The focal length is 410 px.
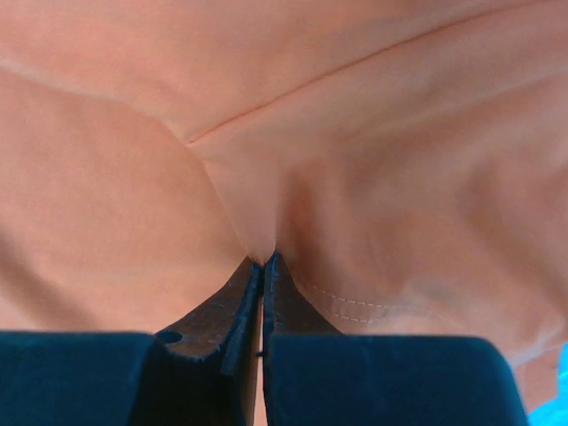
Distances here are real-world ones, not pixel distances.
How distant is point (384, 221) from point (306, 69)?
0.210ft

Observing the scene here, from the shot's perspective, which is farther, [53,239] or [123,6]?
[53,239]

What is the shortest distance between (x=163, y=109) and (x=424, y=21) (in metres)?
0.083

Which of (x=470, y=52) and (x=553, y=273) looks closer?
(x=470, y=52)

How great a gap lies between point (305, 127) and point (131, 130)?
5.5 cm

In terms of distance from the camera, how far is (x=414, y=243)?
0.161 metres

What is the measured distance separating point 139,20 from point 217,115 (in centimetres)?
3.4

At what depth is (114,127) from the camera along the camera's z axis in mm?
127

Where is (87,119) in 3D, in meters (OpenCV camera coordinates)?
(-0.061, -0.029, 0.124)

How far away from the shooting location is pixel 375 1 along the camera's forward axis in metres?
0.118

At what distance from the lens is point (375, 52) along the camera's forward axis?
126 mm

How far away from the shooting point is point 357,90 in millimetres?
128

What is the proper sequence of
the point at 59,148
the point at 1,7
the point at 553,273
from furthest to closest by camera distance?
1. the point at 553,273
2. the point at 59,148
3. the point at 1,7

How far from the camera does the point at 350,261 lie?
0.159 meters

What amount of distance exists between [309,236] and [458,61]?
7.7 cm

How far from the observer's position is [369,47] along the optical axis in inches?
4.91

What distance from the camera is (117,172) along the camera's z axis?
0.133 m

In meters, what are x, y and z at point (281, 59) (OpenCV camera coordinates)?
(-0.001, -0.046, 0.123)

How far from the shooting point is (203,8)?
0.112 meters

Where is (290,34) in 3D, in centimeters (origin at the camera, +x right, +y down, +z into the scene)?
(0.2, -5.3, 12.0)

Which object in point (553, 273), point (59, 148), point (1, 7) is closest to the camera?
point (1, 7)
